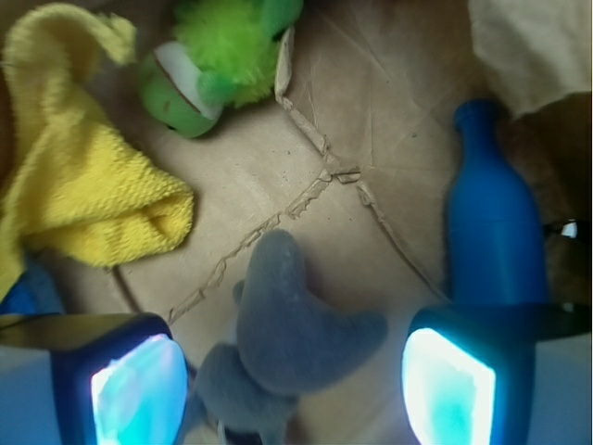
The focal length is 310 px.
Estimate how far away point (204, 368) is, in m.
0.103
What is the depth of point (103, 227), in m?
0.111
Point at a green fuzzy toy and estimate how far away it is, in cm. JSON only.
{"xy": [213, 56], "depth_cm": 10.7}
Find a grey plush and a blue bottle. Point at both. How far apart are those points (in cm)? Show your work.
Grey plush: at (287, 329), depth ≈ 9.1 cm
Blue bottle: at (491, 227), depth ≈ 10.7 cm
Difference across the image ≈ 8.0 cm
Depth difference = 10.7 - 9.1 = 1.6 cm
Distance = sqrt(difference across the image^2 + depth difference^2) = sqrt(8.0^2 + 1.6^2) = 8.2 cm
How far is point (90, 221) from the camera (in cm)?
10.8
